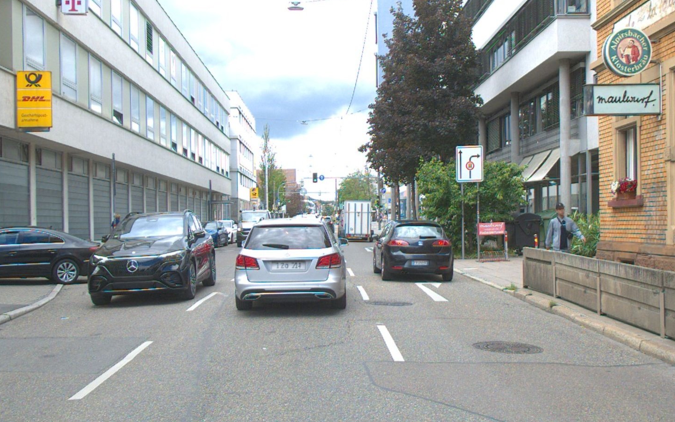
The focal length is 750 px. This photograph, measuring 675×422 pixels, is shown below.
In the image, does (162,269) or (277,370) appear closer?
(277,370)

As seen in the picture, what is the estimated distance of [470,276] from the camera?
19.4 meters

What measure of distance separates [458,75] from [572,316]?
909 inches

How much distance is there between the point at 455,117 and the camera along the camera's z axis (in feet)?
104

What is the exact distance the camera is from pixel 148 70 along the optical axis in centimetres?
4053

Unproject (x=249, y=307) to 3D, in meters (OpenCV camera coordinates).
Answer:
(-1.44, 1.50, 12.25)

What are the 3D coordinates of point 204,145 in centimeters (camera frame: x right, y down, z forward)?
(-1080, -504, 6101)

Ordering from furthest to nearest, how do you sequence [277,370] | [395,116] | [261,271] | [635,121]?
[395,116]
[635,121]
[261,271]
[277,370]

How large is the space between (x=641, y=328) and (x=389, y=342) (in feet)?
11.0

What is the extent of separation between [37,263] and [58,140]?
854 centimetres

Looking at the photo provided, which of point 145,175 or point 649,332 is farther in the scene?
point 145,175

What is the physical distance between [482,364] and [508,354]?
749 millimetres

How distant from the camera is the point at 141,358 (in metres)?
8.49

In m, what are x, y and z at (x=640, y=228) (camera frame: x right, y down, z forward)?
(5.62, 0.30, 13.91)

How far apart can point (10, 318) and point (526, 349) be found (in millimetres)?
8571

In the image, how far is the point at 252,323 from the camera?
1103 cm

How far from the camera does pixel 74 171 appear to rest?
101 feet

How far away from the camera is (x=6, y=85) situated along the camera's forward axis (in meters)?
22.0

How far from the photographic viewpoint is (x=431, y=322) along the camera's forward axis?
11.1 m

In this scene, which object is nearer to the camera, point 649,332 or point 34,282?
point 649,332

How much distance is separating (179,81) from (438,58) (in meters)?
22.5

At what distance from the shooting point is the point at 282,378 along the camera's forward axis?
7.27 metres

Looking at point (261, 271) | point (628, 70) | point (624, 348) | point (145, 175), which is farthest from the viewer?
point (145, 175)
